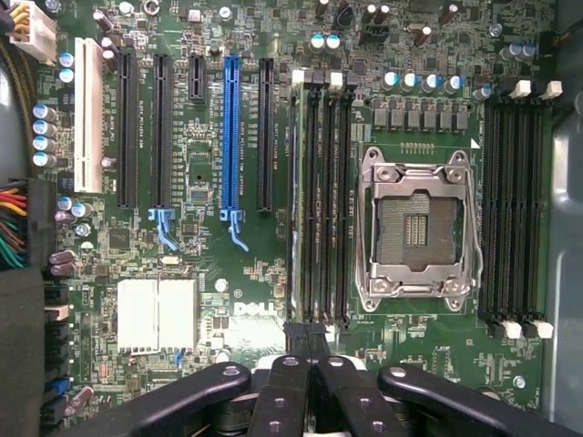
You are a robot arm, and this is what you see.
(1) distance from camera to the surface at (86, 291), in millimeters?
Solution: 216 millimeters.
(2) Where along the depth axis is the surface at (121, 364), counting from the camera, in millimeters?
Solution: 219 millimeters.
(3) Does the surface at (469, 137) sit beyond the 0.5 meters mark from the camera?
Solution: No.
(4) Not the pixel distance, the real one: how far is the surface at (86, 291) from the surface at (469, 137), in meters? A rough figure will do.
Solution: 0.26 meters.
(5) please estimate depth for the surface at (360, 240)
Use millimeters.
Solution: 225 millimeters.
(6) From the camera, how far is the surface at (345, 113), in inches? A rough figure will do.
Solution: 9 inches.
